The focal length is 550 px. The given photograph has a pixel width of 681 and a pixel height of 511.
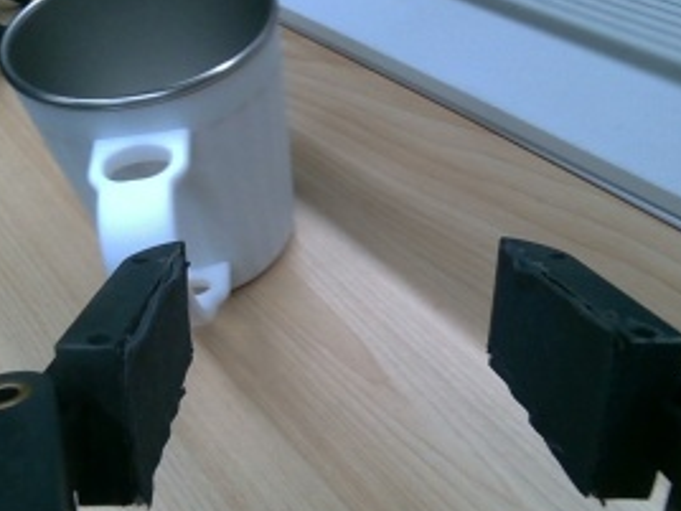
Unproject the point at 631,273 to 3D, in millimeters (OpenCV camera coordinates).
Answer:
(114, 7, 228)

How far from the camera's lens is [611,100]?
0.872 ft

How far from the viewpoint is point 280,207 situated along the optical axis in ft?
0.696

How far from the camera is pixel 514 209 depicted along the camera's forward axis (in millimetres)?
249

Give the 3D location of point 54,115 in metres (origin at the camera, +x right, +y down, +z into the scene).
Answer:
(-0.080, -0.039, 0.148)

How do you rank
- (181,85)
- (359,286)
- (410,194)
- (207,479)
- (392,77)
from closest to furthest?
(181,85) < (207,479) < (359,286) < (410,194) < (392,77)

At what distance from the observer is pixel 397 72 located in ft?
0.977

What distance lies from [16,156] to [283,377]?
7.71 inches

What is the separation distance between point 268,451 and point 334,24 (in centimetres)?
23.7

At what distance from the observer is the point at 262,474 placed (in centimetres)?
18.2

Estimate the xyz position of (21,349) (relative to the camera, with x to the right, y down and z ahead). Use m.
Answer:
(-0.127, 0.038, 0.210)

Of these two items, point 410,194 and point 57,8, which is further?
point 410,194

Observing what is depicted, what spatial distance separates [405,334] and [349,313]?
0.023m

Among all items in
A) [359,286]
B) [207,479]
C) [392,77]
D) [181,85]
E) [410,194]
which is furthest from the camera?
[392,77]

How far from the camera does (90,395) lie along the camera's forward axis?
0.066 metres

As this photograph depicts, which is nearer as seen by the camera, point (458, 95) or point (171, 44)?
point (171, 44)

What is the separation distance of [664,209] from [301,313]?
0.156m

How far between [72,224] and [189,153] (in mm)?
130

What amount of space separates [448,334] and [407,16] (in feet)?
0.645

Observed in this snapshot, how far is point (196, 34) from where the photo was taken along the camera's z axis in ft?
0.643

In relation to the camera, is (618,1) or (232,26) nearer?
(232,26)

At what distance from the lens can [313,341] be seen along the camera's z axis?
0.211 meters

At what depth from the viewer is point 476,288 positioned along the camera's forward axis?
0.739ft
